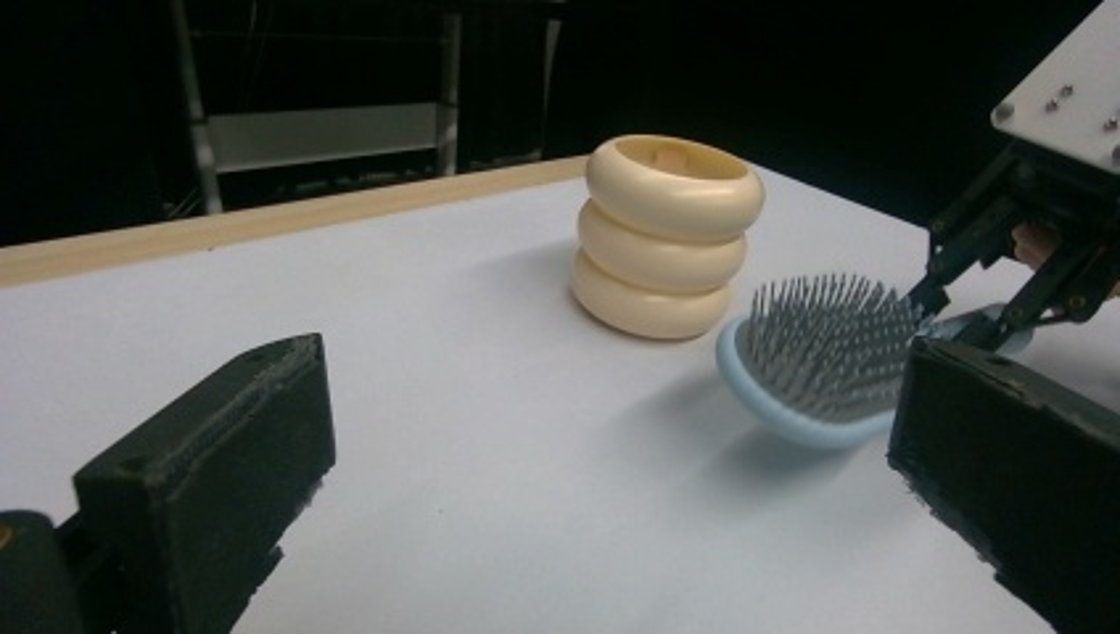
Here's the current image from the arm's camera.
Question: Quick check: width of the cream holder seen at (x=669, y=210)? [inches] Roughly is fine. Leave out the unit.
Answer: 4

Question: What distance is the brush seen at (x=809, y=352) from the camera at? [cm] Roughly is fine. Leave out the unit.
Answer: 23

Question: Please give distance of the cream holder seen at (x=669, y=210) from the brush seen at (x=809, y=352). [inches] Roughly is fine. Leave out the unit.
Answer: 4

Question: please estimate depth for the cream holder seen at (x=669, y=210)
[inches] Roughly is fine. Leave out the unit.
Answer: 12

